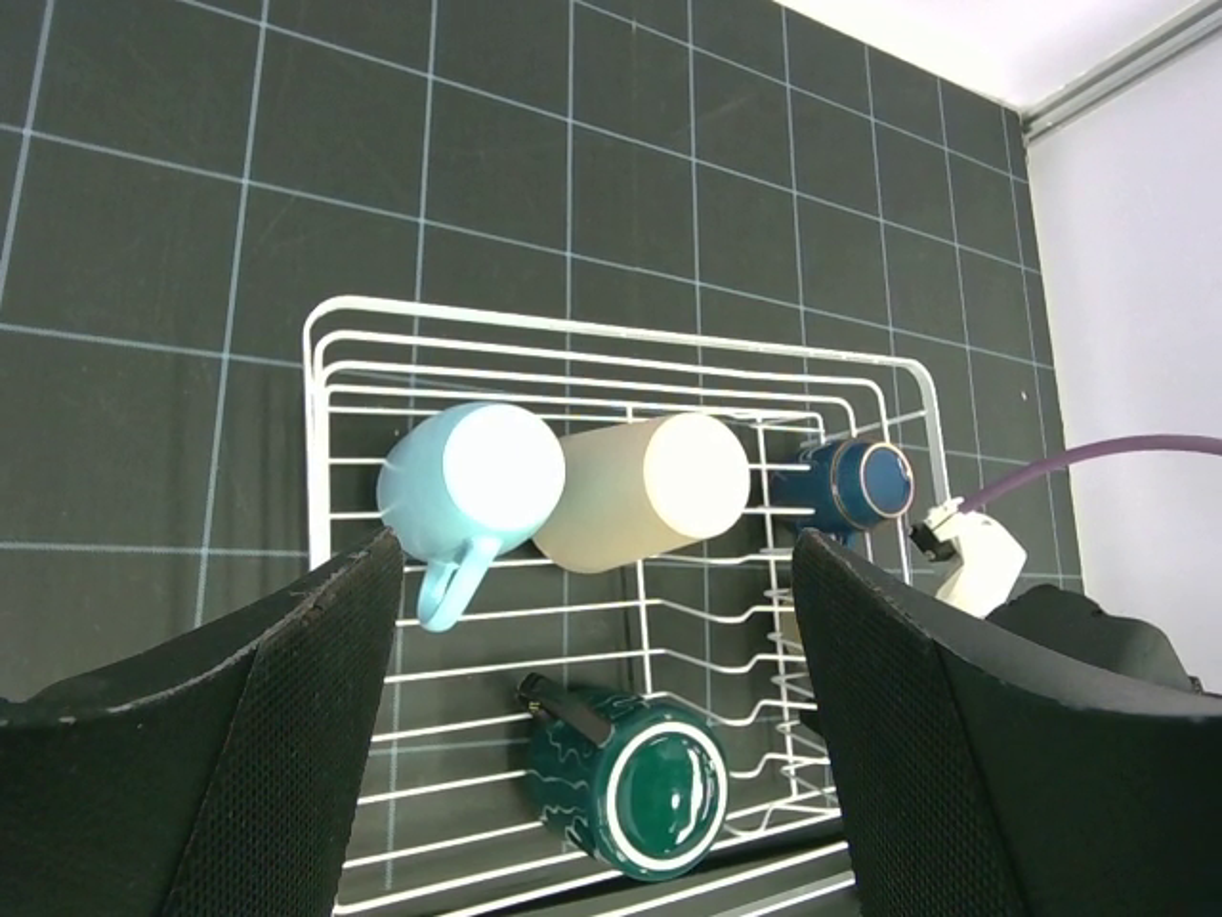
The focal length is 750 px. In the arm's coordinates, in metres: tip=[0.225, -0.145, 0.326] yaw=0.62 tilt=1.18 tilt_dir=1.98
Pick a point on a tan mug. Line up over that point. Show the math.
Tan mug: pixel (659, 486)
Going straight down, the gripper lands at: (341, 620)
Gap right in the image ~ 0.111 m
Gap up in the image ~ 0.057 m
Image right, in the arm's axes = (cos(yaw), sin(yaw)) = (cos(0.62), sin(0.62)) = (0.814, 0.581)
Image up, in the arm's axes = (-sin(yaw), cos(yaw)) = (-0.581, 0.814)
Move = gap right * image right + gap up * image up = 0.111 * (0.814, 0.581) + 0.057 * (-0.581, 0.814) = (0.057, 0.111) m
Target = tip + move = (0.225, -0.145) + (0.057, 0.111) = (0.282, -0.034) m
Length of the move = sqrt(0.057**2 + 0.111**2) = 0.125 m
Lined up before the move (within 0.02 m)? 0.125 >= 0.02, so no
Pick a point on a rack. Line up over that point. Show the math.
Rack: pixel (684, 625)
Going straight down, the gripper lands at: (341, 620)
Gap right in the image ~ 0.226 m
Gap up in the image ~ 0.002 m
Image right, in the arm's axes = (cos(yaw), sin(yaw)) = (cos(0.62), sin(0.62)) = (0.814, 0.581)
Image up, in the arm's axes = (-sin(yaw), cos(yaw)) = (-0.581, 0.814)
Move = gap right * image right + gap up * image up = 0.226 * (0.814, 0.581) + 0.002 * (-0.581, 0.814) = (0.183, 0.133) m
Target = tip + move = (0.225, -0.145) + (0.183, 0.133) = (0.408, -0.012) m
Length of the move = sqrt(0.183**2 + 0.133**2) = 0.226 m
Lined up before the move (within 0.02 m)? 0.226 >= 0.02, so no
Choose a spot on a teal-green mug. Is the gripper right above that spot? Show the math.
Teal-green mug: pixel (625, 774)
Going straight down, the gripper lands at: (341, 620)
Gap right in the image ~ 0.121 m
Gap up in the image ~ -0.074 m
Image right, in the arm's axes = (cos(yaw), sin(yaw)) = (cos(0.62), sin(0.62)) = (0.814, 0.581)
Image up, in the arm's axes = (-sin(yaw), cos(yaw)) = (-0.581, 0.814)
Move = gap right * image right + gap up * image up = 0.121 * (0.814, 0.581) + (-0.074) * (-0.581, 0.814) = (0.141, 0.010) m
Target = tip + move = (0.225, -0.145) + (0.141, 0.010) = (0.366, -0.135) m
Length of the move = sqrt(0.141**2 + 0.010**2) = 0.141 m
Lined up (within 0.02 m)? 0.141 >= 0.02, so no
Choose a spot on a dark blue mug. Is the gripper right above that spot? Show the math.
Dark blue mug: pixel (854, 482)
Going straight down, the gripper lands at: (341, 620)
Gap right in the image ~ 0.286 m
Gap up in the image ~ 0.088 m
Image right, in the arm's axes = (cos(yaw), sin(yaw)) = (cos(0.62), sin(0.62)) = (0.814, 0.581)
Image up, in the arm's axes = (-sin(yaw), cos(yaw)) = (-0.581, 0.814)
Move = gap right * image right + gap up * image up = 0.286 * (0.814, 0.581) + 0.088 * (-0.581, 0.814) = (0.182, 0.238) m
Target = tip + move = (0.225, -0.145) + (0.182, 0.238) = (0.407, 0.093) m
Length of the move = sqrt(0.182**2 + 0.238**2) = 0.300 m
Lined up (within 0.02 m)? 0.300 >= 0.02, so no
